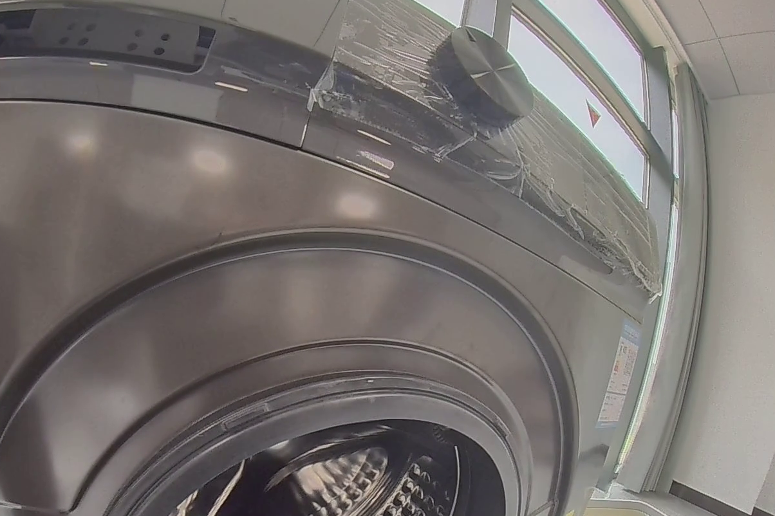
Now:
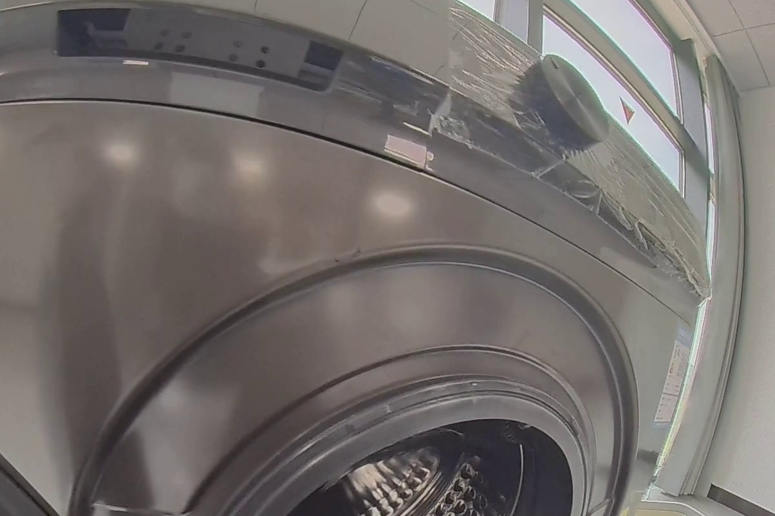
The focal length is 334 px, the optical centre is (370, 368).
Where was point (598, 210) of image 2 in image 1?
[521, 192]
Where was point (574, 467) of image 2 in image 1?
[504, 469]
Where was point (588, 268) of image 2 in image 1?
[509, 256]
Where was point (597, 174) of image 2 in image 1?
[519, 154]
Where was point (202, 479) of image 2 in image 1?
[85, 474]
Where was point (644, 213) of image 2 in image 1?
[580, 200]
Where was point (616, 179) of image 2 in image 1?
[546, 161]
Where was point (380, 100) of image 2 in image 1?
[257, 79]
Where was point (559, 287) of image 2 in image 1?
[474, 275]
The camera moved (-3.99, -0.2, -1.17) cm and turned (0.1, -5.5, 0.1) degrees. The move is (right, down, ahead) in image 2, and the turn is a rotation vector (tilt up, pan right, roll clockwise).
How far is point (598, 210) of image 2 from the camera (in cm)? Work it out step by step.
Match in image 1: (521, 192)
Lens distortion: too large to triangulate
Depth by eye ≈ 17.1 cm
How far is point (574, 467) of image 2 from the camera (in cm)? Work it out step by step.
Match in image 1: (504, 469)
Lens distortion: too large to triangulate
Depth by eye ≈ 23.7 cm
